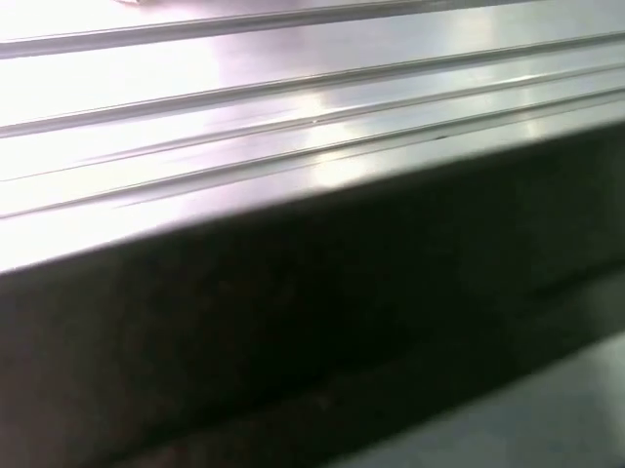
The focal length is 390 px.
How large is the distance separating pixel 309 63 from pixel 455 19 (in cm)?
10.0

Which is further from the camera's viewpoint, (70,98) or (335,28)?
(335,28)

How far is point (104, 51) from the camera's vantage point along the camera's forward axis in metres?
0.183

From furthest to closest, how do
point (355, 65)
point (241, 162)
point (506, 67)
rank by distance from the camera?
point (506, 67) > point (355, 65) > point (241, 162)

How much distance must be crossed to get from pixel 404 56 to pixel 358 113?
0.049m

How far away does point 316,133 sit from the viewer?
199 mm

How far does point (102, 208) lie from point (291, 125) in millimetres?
98

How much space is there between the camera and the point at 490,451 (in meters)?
0.179

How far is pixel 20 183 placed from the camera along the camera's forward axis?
0.540 feet

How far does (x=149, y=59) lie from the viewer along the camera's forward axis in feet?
0.615

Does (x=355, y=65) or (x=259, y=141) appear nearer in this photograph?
(x=259, y=141)

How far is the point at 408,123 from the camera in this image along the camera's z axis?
0.695 ft

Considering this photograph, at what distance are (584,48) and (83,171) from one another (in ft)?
1.002

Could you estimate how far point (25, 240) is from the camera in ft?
0.521

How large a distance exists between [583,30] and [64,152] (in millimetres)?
316

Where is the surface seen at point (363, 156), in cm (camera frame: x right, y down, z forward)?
(2.8, -4.2, 20.1)

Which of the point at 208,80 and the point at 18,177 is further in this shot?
the point at 208,80

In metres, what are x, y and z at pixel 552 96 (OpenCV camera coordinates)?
(0.150, -0.088, 0.237)

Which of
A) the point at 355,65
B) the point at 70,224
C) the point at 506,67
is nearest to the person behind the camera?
the point at 70,224

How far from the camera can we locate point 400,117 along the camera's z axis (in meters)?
0.212

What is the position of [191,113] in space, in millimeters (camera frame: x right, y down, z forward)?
(-58, -61, 188)

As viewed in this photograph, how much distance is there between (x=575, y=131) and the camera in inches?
9.24
